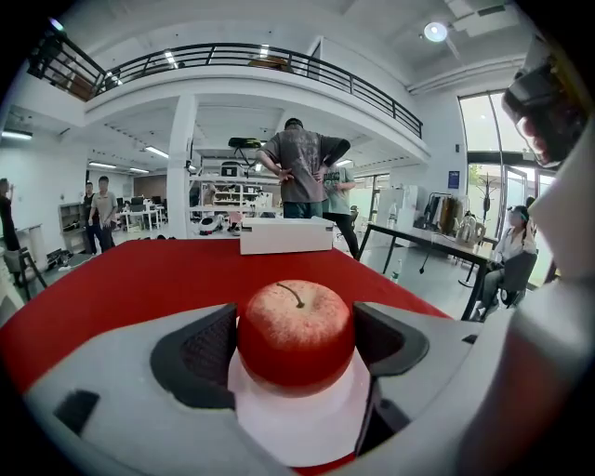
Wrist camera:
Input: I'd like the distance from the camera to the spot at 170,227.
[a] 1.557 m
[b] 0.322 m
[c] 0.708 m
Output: a
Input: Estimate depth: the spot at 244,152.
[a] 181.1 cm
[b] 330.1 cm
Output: a
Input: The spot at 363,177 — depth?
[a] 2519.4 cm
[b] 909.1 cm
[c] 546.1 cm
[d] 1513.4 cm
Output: c
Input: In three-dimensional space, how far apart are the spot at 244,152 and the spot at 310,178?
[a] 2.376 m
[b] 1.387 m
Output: b
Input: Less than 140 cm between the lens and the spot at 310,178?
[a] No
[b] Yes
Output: b
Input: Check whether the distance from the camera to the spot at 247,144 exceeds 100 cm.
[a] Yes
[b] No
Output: a
